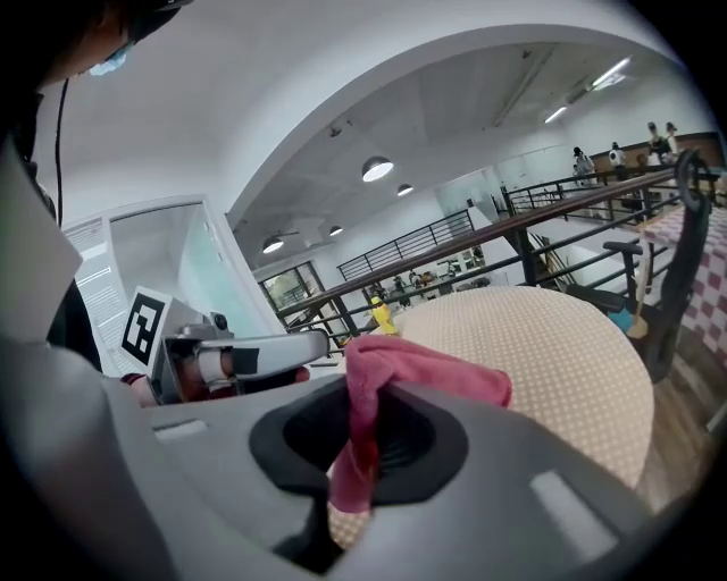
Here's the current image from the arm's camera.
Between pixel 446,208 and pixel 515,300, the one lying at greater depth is pixel 446,208.
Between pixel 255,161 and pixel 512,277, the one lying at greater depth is pixel 512,277.
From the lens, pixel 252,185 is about 1.31 metres away.
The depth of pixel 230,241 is 1.45 metres.
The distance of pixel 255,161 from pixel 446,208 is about 6.96 metres.
